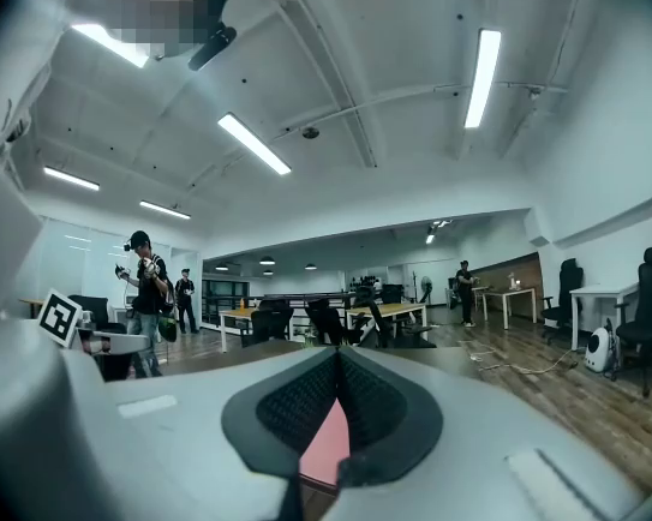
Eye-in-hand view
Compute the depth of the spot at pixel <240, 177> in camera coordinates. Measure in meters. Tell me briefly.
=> 3.54 meters.
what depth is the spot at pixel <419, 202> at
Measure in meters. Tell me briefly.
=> Close to 2.65 meters.
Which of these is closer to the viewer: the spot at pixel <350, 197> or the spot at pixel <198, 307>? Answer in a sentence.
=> The spot at pixel <350, 197> is closer.
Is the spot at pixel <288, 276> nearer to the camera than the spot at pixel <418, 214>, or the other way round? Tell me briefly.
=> Should be the spot at pixel <418, 214>.
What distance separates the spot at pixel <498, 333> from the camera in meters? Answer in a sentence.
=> I'd say 2.27 meters.
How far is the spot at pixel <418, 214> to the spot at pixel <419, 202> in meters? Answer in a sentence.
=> I get 0.21 meters.
